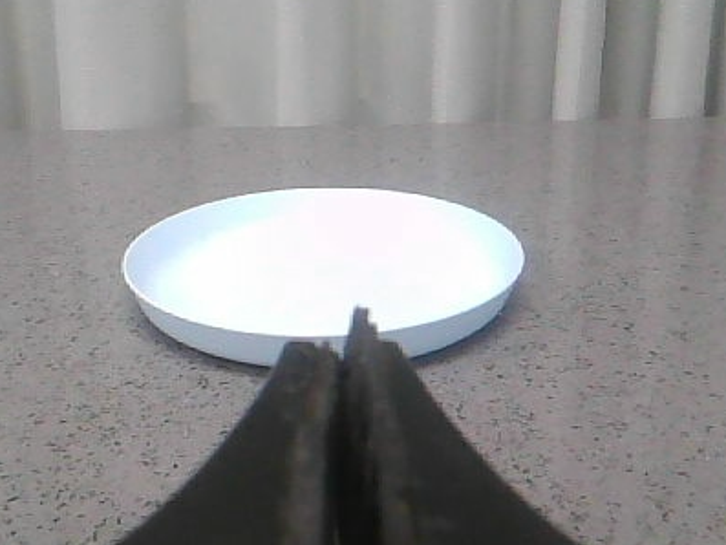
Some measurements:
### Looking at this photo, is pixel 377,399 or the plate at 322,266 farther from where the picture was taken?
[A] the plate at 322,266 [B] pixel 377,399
A

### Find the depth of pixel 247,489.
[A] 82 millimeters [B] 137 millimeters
A

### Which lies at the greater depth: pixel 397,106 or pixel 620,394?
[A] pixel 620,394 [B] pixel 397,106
B

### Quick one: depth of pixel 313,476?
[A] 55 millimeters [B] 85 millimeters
B

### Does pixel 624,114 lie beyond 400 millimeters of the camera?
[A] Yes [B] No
A

